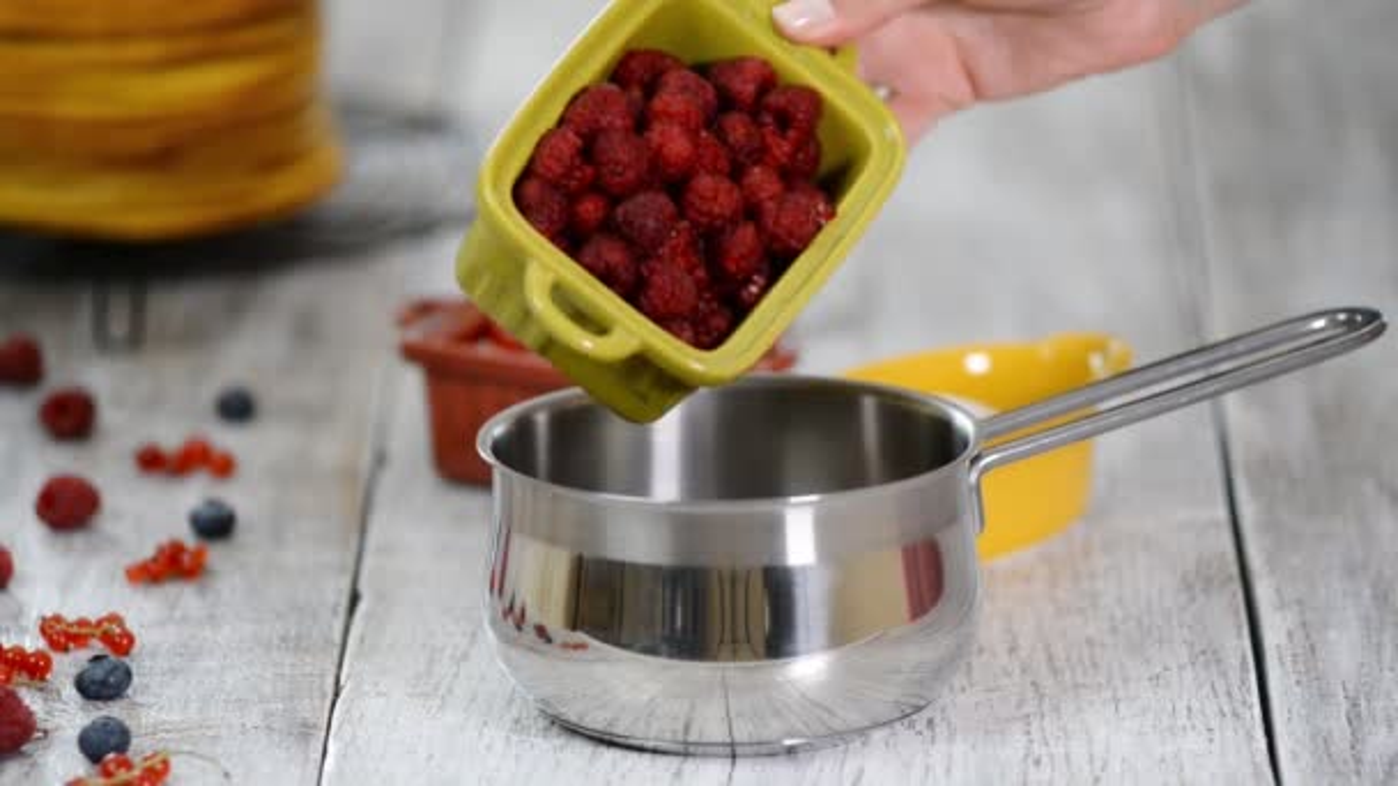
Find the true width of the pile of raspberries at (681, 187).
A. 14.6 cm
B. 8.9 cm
B.

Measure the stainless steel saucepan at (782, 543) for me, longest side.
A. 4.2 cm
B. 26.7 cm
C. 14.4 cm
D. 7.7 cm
B.

